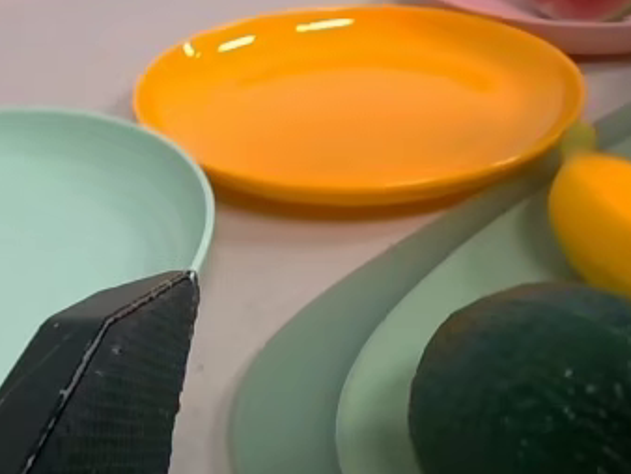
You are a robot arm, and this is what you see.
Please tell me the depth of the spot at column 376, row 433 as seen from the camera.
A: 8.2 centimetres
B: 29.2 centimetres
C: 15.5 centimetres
C
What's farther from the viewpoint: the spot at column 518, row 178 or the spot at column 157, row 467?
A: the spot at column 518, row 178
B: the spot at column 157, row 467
A
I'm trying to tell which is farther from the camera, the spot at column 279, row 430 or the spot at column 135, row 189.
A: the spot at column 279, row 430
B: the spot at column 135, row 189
B
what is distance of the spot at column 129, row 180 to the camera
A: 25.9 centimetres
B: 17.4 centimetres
A
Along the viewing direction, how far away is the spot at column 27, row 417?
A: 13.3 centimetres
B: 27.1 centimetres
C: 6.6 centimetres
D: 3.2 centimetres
C
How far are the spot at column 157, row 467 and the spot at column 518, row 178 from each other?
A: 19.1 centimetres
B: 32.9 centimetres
A
